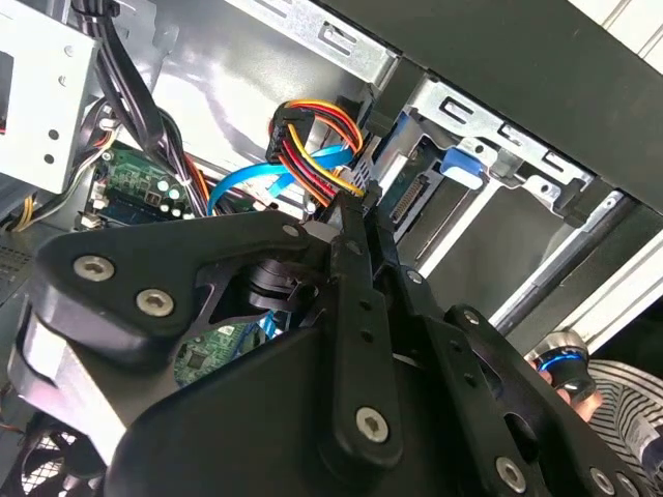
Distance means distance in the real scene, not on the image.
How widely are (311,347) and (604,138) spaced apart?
0.132m

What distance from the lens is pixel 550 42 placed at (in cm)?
12.6

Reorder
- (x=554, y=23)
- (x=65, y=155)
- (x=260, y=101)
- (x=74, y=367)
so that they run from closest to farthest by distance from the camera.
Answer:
(x=74, y=367), (x=554, y=23), (x=65, y=155), (x=260, y=101)

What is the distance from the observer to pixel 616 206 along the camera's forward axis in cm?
16.4

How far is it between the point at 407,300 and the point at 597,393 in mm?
449

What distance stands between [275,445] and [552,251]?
162 millimetres

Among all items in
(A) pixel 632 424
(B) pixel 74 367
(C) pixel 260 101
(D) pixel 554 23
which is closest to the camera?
(B) pixel 74 367

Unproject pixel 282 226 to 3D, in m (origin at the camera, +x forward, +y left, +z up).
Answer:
(0.112, 0.013, 0.006)

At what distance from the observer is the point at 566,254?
0.176 meters

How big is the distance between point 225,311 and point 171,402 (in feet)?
0.145

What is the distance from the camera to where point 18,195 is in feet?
0.622

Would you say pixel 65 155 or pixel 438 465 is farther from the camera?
pixel 65 155

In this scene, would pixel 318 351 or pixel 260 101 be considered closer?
pixel 318 351

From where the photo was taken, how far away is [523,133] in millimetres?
145

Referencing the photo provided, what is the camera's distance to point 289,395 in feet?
0.230

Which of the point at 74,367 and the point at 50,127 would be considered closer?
the point at 74,367

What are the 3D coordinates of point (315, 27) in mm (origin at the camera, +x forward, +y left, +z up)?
(124, 4, 66)

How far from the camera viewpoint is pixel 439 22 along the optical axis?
0.122 meters

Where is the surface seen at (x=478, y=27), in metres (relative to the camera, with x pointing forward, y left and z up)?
(0.123, -0.045, 0.066)

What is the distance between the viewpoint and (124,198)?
12.30 inches

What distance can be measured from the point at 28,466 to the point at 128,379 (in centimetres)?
34.4

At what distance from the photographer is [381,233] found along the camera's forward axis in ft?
0.477

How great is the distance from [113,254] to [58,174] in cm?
10.2
